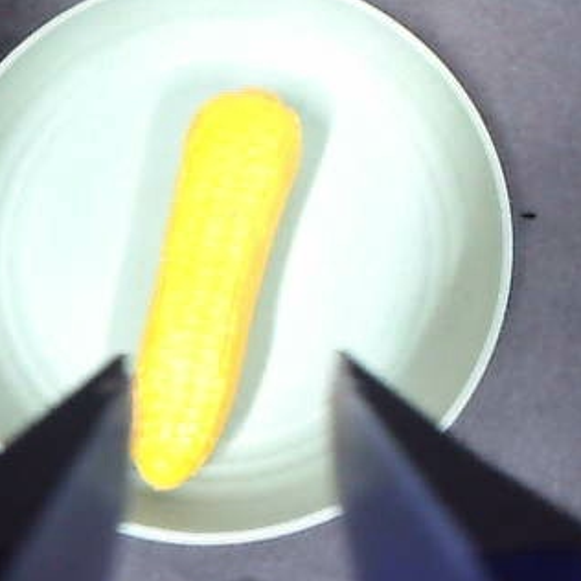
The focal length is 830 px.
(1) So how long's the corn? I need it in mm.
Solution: About 132 mm
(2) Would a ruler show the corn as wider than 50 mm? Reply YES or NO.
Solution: NO
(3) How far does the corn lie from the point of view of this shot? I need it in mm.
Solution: About 260 mm
